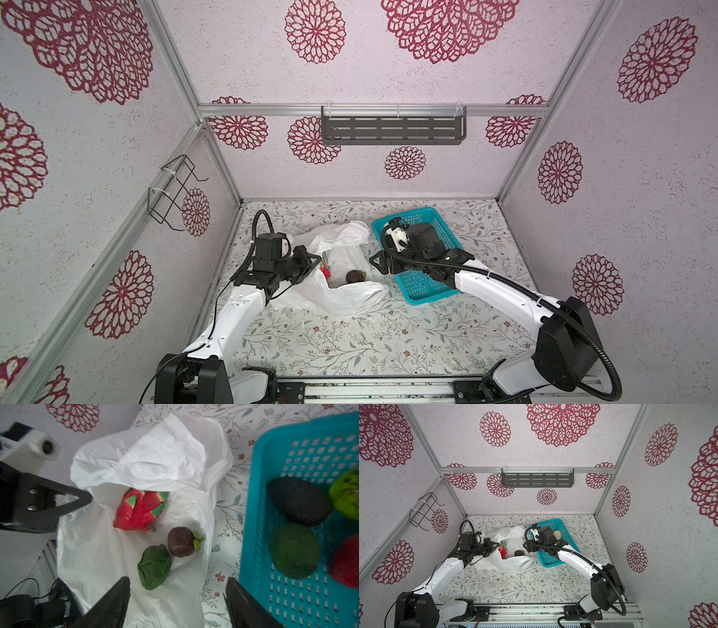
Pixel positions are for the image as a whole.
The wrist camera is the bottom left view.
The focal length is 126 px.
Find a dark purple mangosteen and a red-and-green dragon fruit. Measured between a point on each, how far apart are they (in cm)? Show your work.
Dark purple mangosteen: pixel (180, 542), depth ≈ 23.9 cm
Red-and-green dragon fruit: pixel (140, 508), depth ≈ 27.3 cm
Difference across the image ≈ 10.6 cm
Depth difference = 27.3 − 23.9 = 3.4 cm
Straight-line distance = √(difference across the image² + depth difference²) = √(10.6² + 3.4²) = 11.1 cm
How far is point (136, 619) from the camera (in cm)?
24.1
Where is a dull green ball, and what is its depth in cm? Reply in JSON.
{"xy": [293, 551], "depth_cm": 16.7}
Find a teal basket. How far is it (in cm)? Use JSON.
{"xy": [252, 501], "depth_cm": 16.0}
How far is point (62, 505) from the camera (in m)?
0.17
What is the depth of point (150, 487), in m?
0.15
